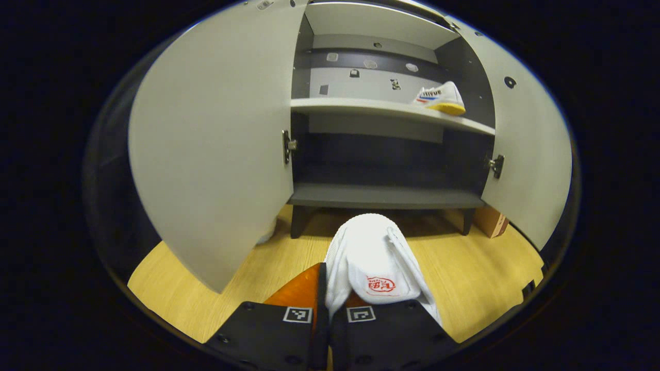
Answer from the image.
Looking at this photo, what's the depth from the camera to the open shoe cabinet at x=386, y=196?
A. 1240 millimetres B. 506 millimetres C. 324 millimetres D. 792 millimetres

C.

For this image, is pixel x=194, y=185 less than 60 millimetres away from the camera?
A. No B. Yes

A.

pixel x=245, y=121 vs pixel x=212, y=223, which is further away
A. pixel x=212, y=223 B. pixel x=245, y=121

B.

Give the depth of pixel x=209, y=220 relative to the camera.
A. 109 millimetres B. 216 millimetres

A.

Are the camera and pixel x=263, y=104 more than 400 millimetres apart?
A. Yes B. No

B.

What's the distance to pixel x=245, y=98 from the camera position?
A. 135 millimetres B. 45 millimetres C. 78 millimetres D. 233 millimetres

A.

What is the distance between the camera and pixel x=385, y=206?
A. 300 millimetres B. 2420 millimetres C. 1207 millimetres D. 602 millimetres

A.

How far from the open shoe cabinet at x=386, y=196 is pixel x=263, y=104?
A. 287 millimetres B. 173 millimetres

A.

